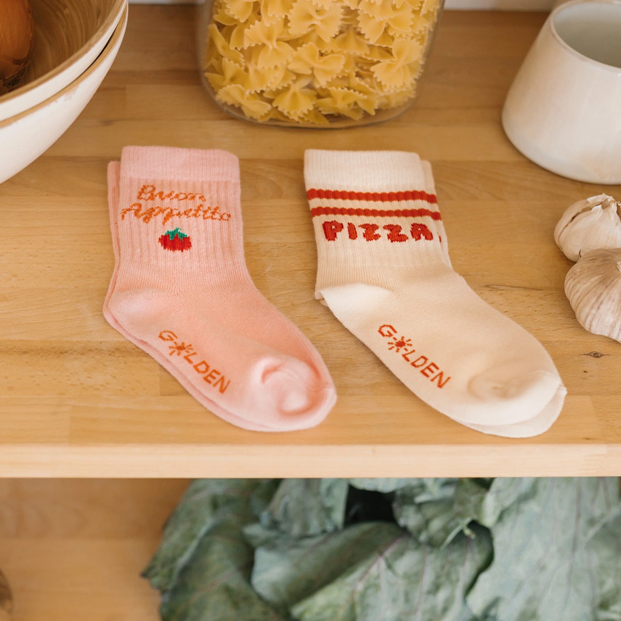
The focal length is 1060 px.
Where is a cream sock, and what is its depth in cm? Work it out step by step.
Position in the image: (419, 294)
Endpoints: (310, 150), (528, 433)
Size in the image = √((528 - 310)² + (433 - 150)²) = 357 px
Actual size ≈ 17.9 cm
Depth = focal length · actual size / size in the image = 1060 · 17.9 / 357 = 53.1 cm
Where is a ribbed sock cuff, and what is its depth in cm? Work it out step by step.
Position in the image: (362, 170)
Endpoints: (304, 169), (423, 172)
Size in the image = √((423 - 304)² + (172 - 169)²) = 119 px
Actual size ≈ 6.6 cm
Depth = focal length · actual size / size in the image = 1060 · 6.6 / 119 = 58.8 cm
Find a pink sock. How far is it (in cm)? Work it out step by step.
Position in the image: (205, 293)
Endpoints: (126, 149), (282, 429)
Size in the image = √((282 - 126)² + (429 - 149)²) = 321 px
Actual size ≈ 15.9 cm
Depth = focal length · actual size / size in the image = 1060 · 15.9 / 321 = 52.5 cm
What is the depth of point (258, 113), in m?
0.612
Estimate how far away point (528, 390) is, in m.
0.482
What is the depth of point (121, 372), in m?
0.496
